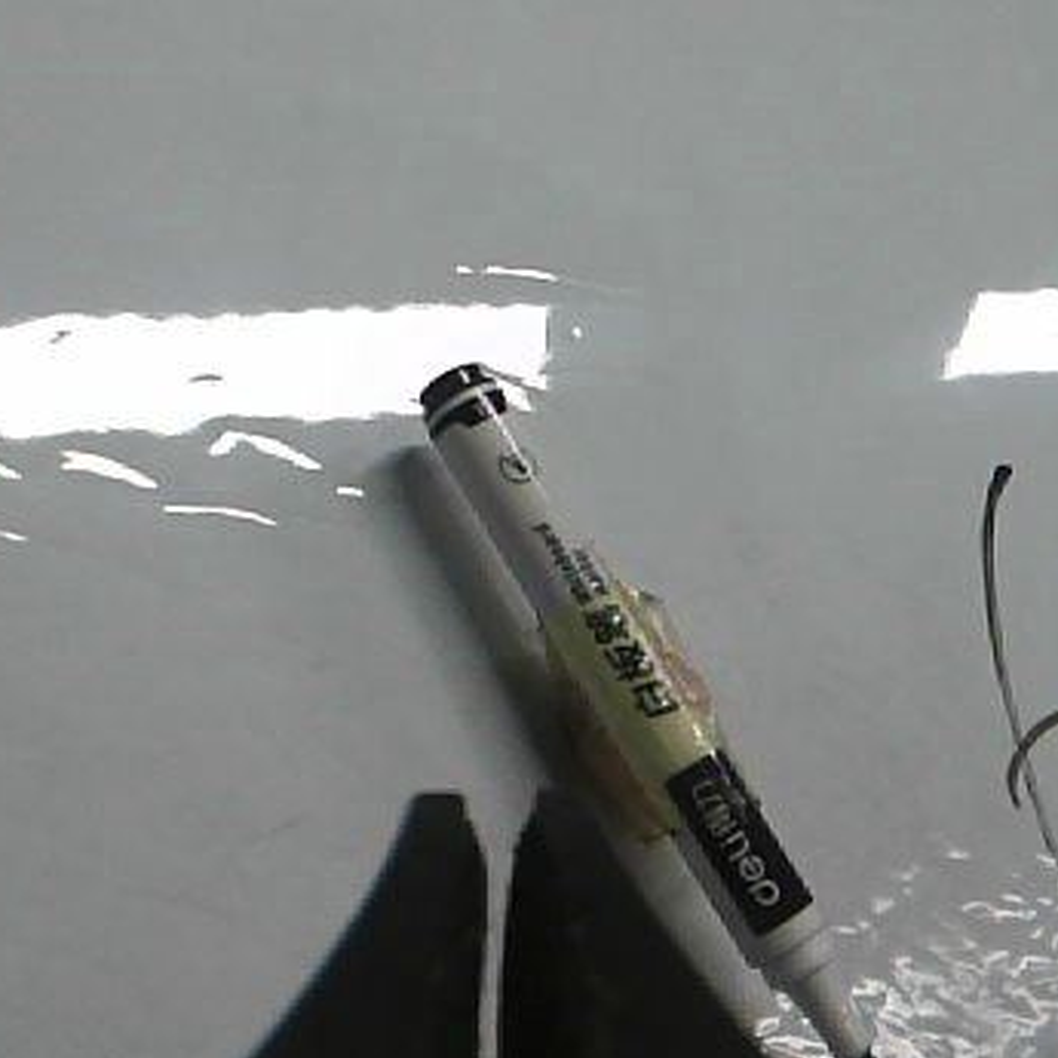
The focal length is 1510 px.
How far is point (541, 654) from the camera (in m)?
0.274
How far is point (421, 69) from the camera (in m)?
0.318
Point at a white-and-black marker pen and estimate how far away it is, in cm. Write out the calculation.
Position in the image: (608, 642)
Opposite edges: (623, 761), (706, 709)
Apparent span = sqrt((706 - 623)**2 + (761 - 709)**2) = 98 px
Real span ~ 1.7 cm
Distance from the camera = focal length * real span / apparent span = 1510 * 1.7 / 98 = 26.2 cm
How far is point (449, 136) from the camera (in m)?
0.314
